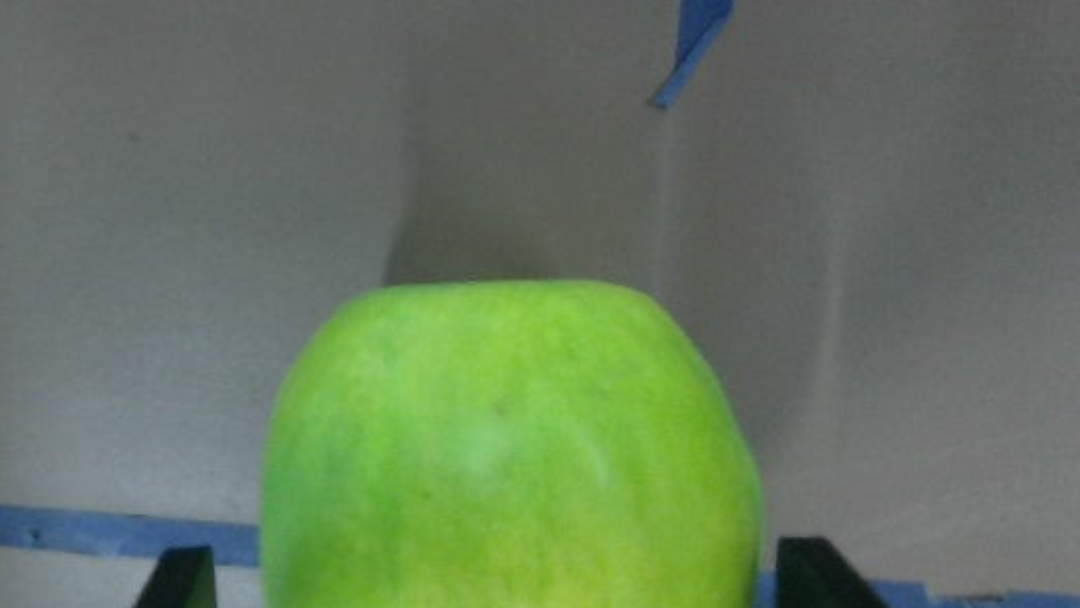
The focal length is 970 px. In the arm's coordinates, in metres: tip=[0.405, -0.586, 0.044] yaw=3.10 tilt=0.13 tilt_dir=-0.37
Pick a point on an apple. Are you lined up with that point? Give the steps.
Apple: at (512, 500)
Where the gripper would land: (489, 567)
Offset right in the picture ≈ 0.004 m
Offset up in the picture ≈ 0.020 m
Picture right, in the arm's axes = (cos(yaw), sin(yaw)) = (cos(3.10), sin(3.10)) = (-0.999, 0.042)
Picture up, in the arm's axes = (-sin(yaw), cos(yaw)) = (-0.042, -0.999)
Move = offset right * picture right + offset up * picture up = 0.004 * (-0.999, 0.042) + 0.020 * (-0.042, -0.999) = (-0.005, -0.020) m
Target = tip + move = (0.405, -0.586) + (-0.005, -0.020) = (0.400, -0.606) m
Distance to move = sqrt((-0.005)^2 + (-0.020)^2) = 0.021 m
Lined up (within 0.02 m)? 0.021 >= 0.02, so no
